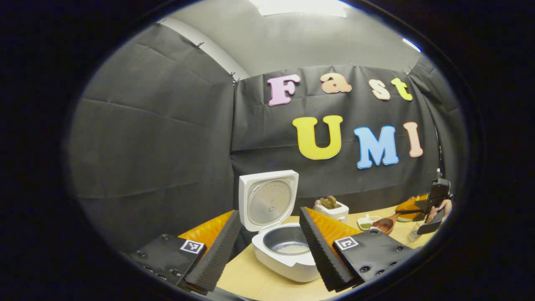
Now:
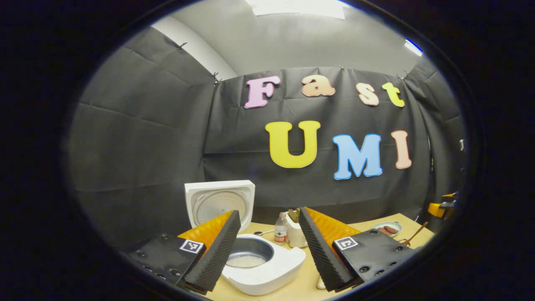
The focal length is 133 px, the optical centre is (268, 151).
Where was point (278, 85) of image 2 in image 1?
[299, 83]
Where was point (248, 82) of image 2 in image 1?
[269, 80]
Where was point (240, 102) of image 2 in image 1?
[263, 99]
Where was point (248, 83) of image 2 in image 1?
[269, 82]
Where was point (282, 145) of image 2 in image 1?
[309, 138]
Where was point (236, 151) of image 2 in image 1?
[265, 146]
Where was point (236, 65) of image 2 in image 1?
[246, 65]
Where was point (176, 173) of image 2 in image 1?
[206, 172]
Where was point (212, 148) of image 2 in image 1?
[239, 144]
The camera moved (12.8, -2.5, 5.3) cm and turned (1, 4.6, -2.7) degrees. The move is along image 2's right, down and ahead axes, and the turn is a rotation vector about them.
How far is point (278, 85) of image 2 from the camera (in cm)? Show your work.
Match in image 1: (299, 83)
Lens distortion: too large to triangulate
Depth ≈ 97.3 cm
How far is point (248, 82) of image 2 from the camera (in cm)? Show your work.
Match in image 1: (269, 80)
Lens distortion: too large to triangulate
Depth ≈ 107.3 cm
